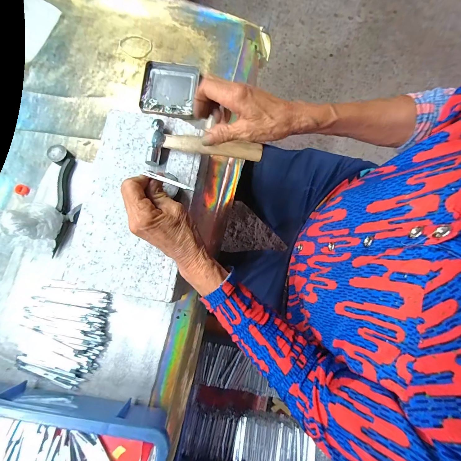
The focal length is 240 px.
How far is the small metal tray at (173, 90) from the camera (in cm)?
42.9
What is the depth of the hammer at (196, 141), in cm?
32.4
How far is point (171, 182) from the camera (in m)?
0.253
